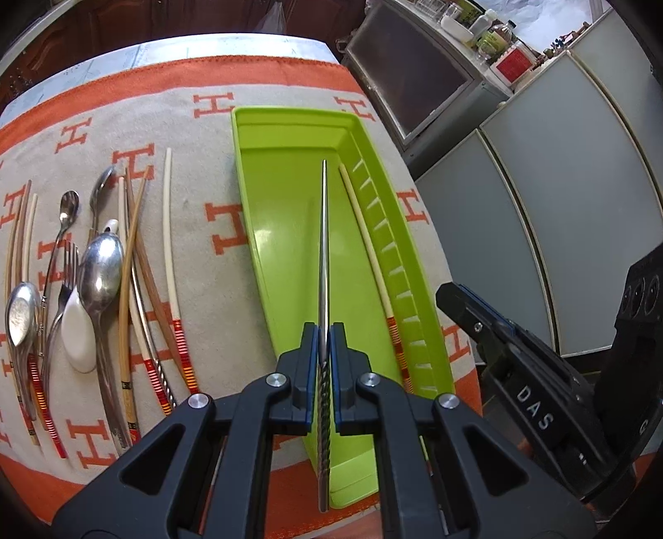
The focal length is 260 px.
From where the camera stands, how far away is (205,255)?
6.82 inches

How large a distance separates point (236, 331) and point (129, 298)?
0.083 m

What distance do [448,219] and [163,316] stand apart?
2.126ft

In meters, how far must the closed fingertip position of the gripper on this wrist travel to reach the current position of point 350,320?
0.069

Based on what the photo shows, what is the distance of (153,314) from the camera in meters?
0.147

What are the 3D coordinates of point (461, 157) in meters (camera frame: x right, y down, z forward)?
(0.344, -0.258, 0.532)

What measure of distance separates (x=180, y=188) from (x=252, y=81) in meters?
0.173

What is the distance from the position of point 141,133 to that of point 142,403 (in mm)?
235

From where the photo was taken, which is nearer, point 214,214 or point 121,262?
point 121,262

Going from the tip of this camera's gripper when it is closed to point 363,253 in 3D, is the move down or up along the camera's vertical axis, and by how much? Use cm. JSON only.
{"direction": "up", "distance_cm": 4.1}

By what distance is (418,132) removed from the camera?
2.010 ft

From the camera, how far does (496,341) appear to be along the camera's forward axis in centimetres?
9.3

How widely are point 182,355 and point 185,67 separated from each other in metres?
0.330

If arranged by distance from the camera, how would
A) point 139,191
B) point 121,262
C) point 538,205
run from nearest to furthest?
point 121,262, point 139,191, point 538,205

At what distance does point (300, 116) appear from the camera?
19.6cm

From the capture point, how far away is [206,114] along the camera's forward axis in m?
0.209

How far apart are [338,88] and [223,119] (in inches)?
6.83

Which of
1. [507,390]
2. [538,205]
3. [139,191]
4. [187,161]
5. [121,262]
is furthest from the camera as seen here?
[538,205]

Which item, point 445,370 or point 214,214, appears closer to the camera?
point 445,370

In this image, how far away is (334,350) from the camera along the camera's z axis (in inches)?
3.82

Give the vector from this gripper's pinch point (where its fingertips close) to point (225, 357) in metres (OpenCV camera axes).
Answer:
(-0.067, 0.031, 0.026)

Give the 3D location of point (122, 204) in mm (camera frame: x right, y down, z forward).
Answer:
(-164, -46, 156)

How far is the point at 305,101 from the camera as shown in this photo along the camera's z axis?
0.853 feet

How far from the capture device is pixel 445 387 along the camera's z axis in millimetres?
160

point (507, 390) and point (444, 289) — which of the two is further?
point (444, 289)

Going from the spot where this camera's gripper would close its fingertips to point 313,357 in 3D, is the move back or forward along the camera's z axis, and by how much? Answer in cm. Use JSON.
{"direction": "back", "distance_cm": 3.9}

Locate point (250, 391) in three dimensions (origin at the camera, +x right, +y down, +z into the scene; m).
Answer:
(-0.023, 0.041, 0.070)
